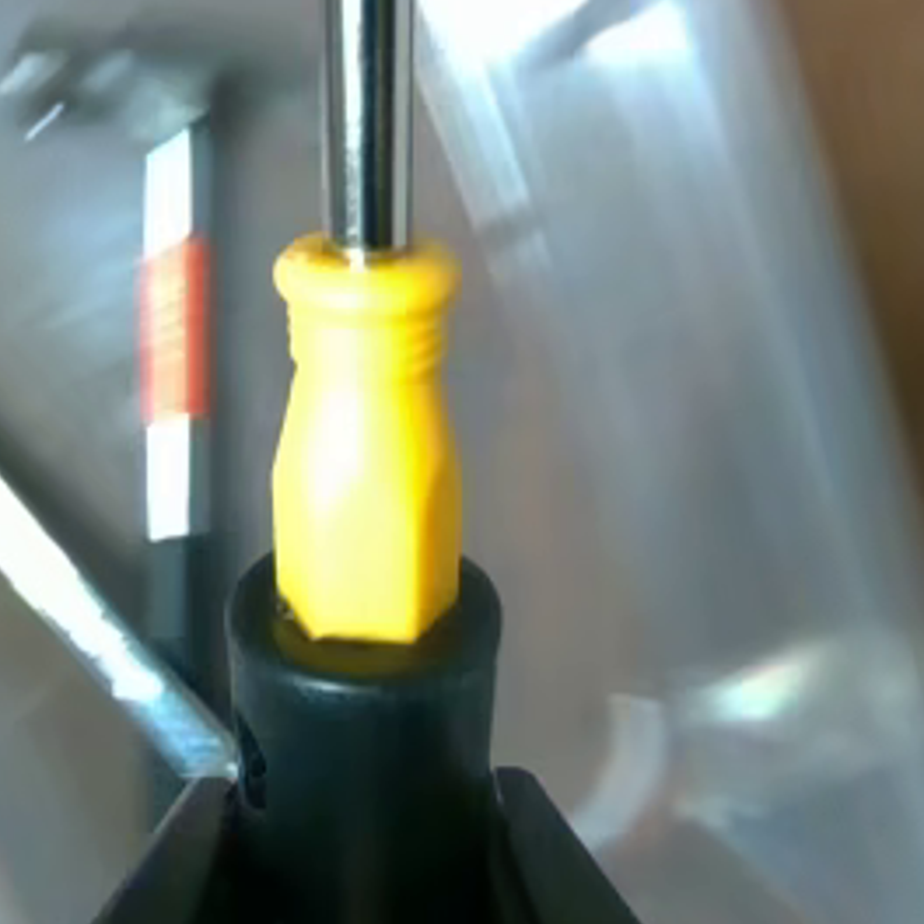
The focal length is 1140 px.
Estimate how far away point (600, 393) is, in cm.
25.4
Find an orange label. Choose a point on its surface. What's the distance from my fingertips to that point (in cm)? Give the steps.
Where the fingertips would meet: pixel (337, 867), depth ≈ 9.5 cm
Orange label: pixel (176, 274), depth ≈ 23.6 cm
Ahead = object depth − fingertip depth = 23.6 − 9.5 = 14.1 cm
Right of the fingertips ≈ -3.4 cm
Down from the fingertips ≈ -7.1 cm
Total distance = √(ahead² + right² + down²) = √(14.1² + (-3.4)² + (-7.1)²) = 16.1 cm
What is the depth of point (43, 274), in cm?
23.9
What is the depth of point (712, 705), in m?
0.27
